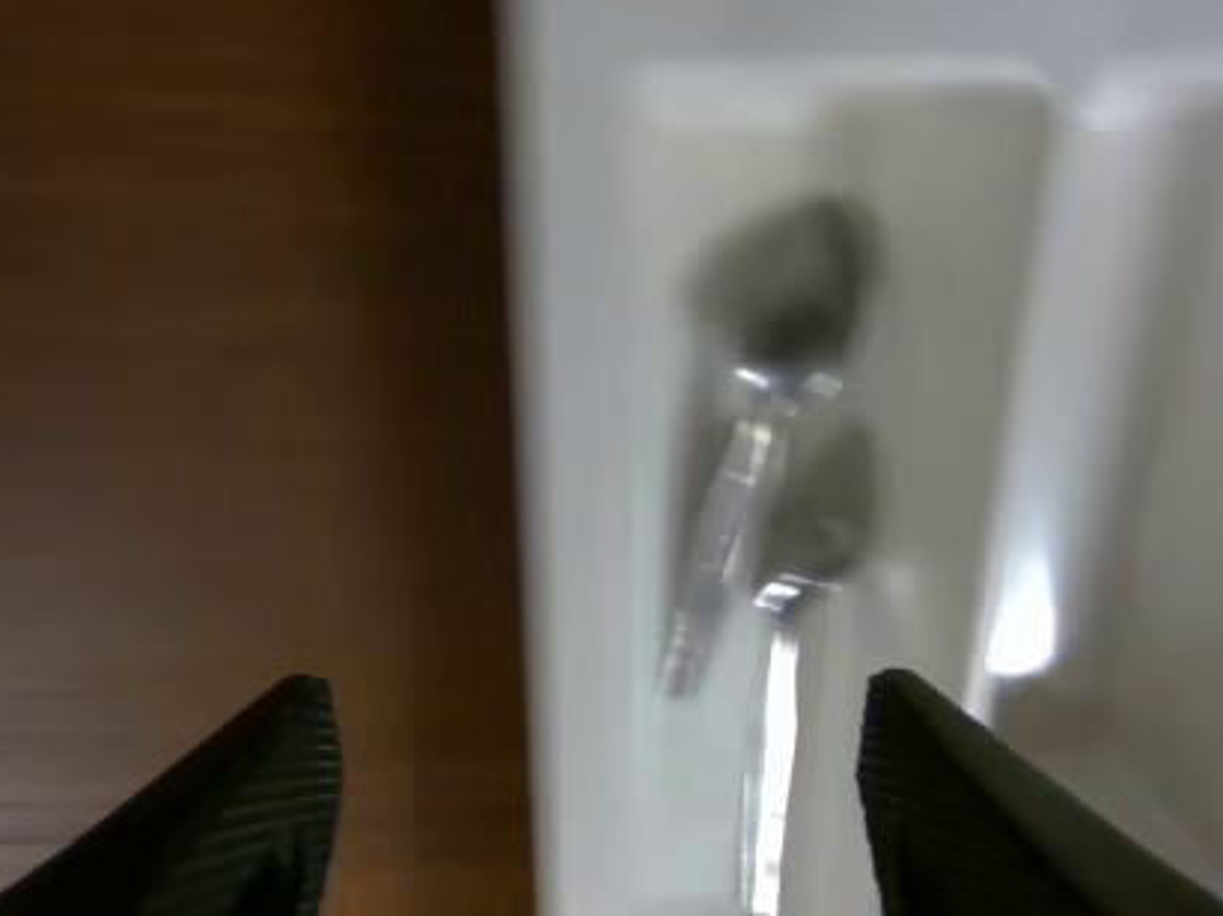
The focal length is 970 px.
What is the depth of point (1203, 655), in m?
0.239
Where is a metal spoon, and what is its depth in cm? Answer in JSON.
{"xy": [787, 278], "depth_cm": 21.8}
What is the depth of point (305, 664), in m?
0.242
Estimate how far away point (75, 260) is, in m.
0.204
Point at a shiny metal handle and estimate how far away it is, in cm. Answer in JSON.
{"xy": [739, 501], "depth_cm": 23.6}
